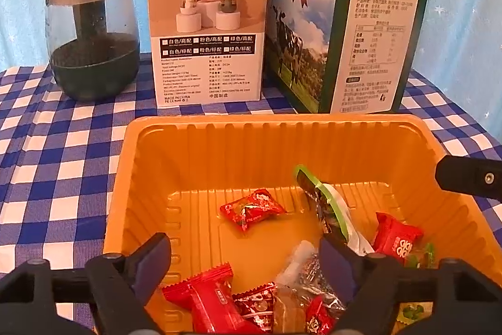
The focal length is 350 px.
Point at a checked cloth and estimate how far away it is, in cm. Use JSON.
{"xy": [11, 180], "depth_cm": 30.2}
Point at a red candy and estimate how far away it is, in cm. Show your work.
Pixel: (248, 210)
Endpoints: (230, 219), (274, 199)
Size in the image = √((274 - 230)² + (219 - 199)²) = 48 px
True size ≈ 4.1 cm
Depth = focal length × true size / size in the image = 350 × 4.1 / 48 = 29.9 cm
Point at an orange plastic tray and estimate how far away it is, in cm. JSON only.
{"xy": [181, 168], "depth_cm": 29.7}
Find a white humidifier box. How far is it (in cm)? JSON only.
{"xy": [228, 15], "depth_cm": 36.3}
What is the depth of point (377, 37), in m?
0.334
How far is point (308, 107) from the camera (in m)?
0.395
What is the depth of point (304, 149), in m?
0.301
